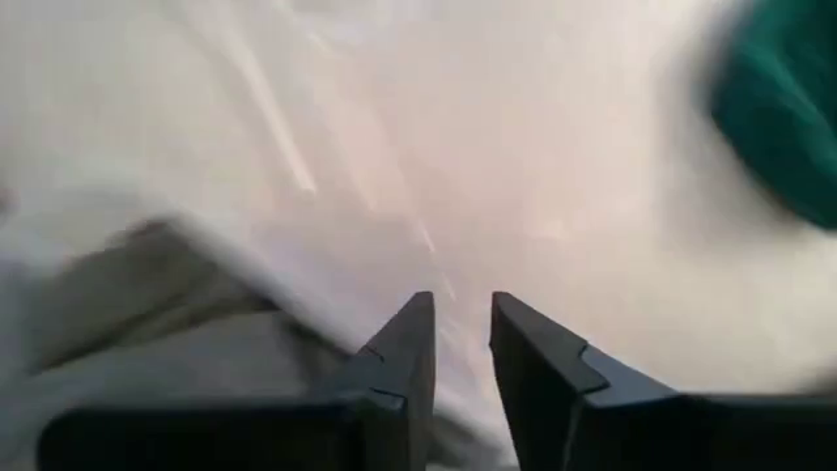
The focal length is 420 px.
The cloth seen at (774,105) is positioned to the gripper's right.
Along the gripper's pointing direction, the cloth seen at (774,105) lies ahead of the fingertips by 0.199 metres.
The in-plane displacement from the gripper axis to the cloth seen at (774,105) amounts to 0.223 metres to the right and 0.040 metres up.
